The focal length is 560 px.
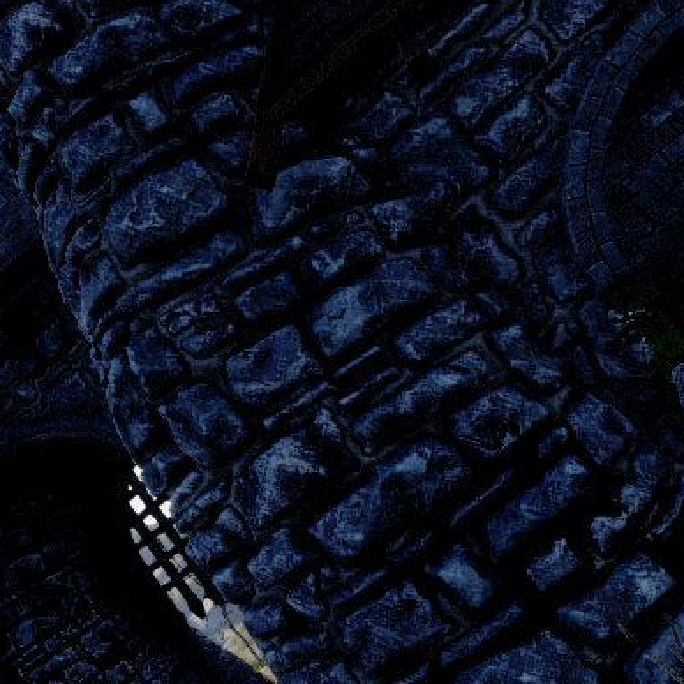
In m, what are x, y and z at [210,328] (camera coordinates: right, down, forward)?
(-0.89, -0.09, 4.18)

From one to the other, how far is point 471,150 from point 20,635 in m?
11.5

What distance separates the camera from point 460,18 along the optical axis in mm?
4599

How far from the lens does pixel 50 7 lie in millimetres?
5017

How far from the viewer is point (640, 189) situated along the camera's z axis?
16.7 ft

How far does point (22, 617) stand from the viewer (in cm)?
1122

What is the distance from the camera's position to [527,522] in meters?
3.53

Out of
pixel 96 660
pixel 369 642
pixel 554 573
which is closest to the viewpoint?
pixel 554 573

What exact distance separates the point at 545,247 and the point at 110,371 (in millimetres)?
3499

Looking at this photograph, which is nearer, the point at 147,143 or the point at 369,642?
the point at 369,642

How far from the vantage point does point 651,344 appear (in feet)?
13.1

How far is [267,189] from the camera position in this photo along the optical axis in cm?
393

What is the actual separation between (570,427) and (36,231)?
329 inches

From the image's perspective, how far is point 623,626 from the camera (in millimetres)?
3283

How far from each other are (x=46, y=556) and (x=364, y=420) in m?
10.8

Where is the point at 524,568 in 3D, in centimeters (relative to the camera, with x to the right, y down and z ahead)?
(119, 147, 350)

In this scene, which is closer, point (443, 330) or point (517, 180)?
point (443, 330)

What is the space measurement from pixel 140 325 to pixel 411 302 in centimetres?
198

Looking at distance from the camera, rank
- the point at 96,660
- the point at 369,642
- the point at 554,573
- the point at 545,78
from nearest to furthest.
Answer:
the point at 554,573
the point at 369,642
the point at 545,78
the point at 96,660

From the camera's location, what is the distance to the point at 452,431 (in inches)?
149

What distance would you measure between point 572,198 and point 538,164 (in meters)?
0.41

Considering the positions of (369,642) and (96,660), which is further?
(96,660)

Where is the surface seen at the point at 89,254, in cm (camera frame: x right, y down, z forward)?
(-187, -66, 464)
